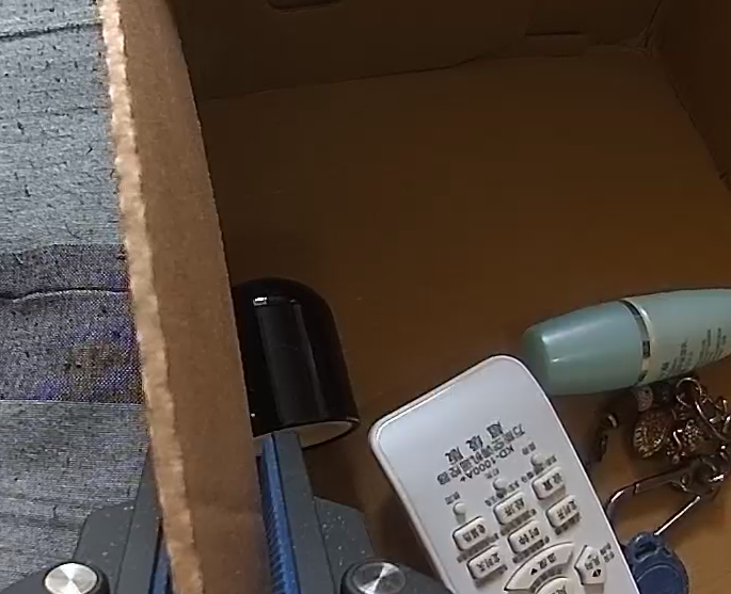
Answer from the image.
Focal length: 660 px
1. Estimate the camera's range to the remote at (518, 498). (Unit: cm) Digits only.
15.7
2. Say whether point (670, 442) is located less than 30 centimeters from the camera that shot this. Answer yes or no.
yes
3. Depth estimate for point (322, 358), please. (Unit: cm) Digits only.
16.5
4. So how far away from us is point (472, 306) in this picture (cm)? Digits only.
20.3
